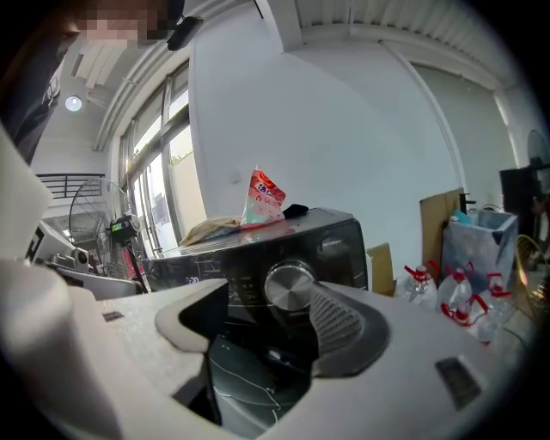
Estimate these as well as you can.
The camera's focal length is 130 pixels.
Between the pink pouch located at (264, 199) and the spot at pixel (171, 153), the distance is 216.3 centimeters.
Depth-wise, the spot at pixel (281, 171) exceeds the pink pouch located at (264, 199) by 44.3 centimeters.
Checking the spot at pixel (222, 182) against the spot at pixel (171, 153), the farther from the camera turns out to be the spot at pixel (171, 153).
